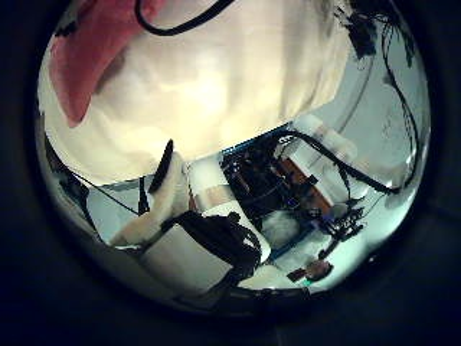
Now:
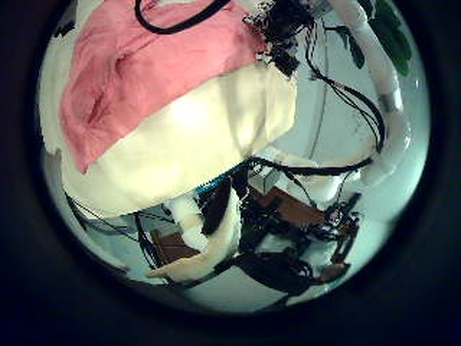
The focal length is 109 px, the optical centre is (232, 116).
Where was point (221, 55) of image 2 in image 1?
out of view
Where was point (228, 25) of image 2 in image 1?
out of view
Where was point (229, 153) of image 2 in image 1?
[276, 111]
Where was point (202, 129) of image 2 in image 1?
[256, 64]
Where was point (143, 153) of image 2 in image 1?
[154, 91]
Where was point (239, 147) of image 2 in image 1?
[287, 106]
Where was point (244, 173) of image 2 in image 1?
[274, 139]
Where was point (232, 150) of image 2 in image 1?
[279, 108]
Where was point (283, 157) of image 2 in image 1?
[325, 131]
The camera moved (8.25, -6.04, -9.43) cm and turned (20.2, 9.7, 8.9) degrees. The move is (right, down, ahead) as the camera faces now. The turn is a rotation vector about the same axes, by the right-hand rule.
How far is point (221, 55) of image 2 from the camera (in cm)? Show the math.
Match in image 1: out of view, so can't triangulate
Depth by eye ≈ 26.7 cm
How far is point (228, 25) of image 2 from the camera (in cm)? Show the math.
Match in image 1: out of view, so can't triangulate
Depth by eye ≈ 26.0 cm
